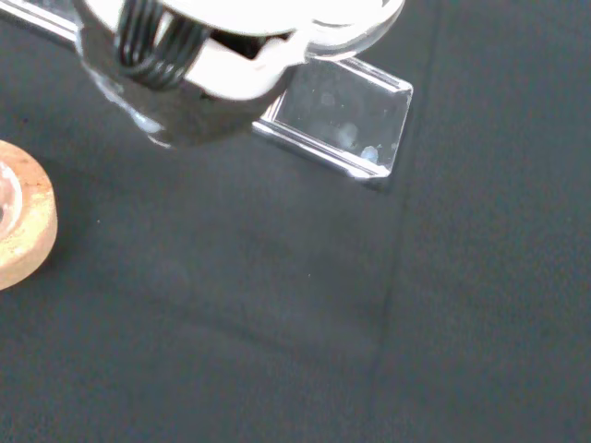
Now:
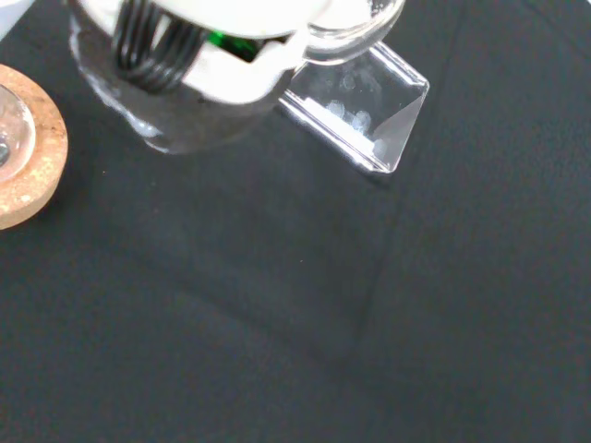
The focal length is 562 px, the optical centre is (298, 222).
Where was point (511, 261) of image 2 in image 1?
[537, 243]
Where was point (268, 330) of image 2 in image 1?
[282, 348]
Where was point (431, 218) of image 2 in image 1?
[440, 213]
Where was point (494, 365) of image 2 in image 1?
[541, 353]
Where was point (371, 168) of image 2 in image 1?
[367, 175]
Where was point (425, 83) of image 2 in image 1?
[408, 87]
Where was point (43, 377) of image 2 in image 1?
[59, 422]
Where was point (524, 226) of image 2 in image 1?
[546, 206]
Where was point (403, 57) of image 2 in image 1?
[381, 68]
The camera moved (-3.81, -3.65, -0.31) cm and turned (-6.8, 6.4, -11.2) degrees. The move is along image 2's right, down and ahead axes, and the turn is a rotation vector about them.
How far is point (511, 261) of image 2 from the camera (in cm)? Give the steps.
Same point in image 1: (537, 243)
Lens distortion: small
Corrected for the turn = (537, 243) rotated by (6.8, -6.4, 11.2) degrees = (464, 215)
Parallax in x = 464 - 511 = -47 px
Pixels from centre = 464 - 298 = 166 px
Depth = (focal length · move right - pixels from centre · move ahead) / parallax = (562 · (-3.81) - 166 · (-0.31)) / (-47) = (-2141.22 - (-51.46)) / (-47) = -2089.76 / (-47) = 44.5 cm
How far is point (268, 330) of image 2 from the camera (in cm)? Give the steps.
Same point in image 1: (282, 348)
Lens distortion: small
Corrected for the turn = (282, 348) rotated by (6.8, -6.4, 11.2) degrees = (202, 269)
Parallax in x = 202 - 268 = -66 px
Pixels from centre = 202 - 298 = -96 px
Depth = (focal length · move right - pixels from centre · move ahead) / parallax = (562 · (-3.81) - (-96) · (-0.31)) / (-66) = (-2141.22 - 29.76) / (-66) = -2170.98 / (-66) = 32.9 cm
